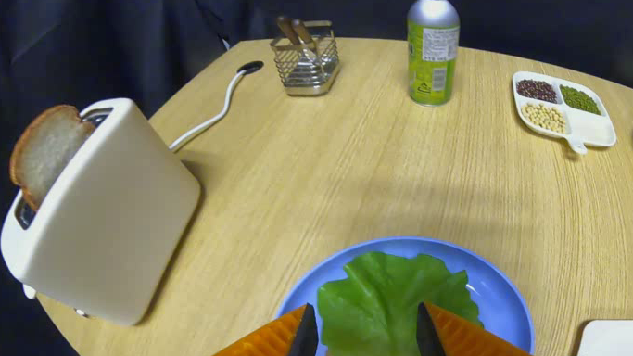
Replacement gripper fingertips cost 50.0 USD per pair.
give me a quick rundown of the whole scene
A wooden table holds a white toaster with bread in it on the left and a blue plate with a green leaf near the gripper. Toward the back are a metal mesh basket with utensils, a green and silver can, and a white divided dish with beans or grains. The background is dark.

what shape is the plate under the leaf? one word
Round

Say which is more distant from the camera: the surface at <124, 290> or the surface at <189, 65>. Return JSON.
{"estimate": "surface at <189, 65>"}

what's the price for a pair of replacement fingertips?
50.0 USD

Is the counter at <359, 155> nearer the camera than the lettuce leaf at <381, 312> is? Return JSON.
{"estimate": false}

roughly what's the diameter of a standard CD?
About 12 cm

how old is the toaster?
Can't tell its age from a photo.

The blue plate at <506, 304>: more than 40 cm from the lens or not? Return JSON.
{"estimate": false}

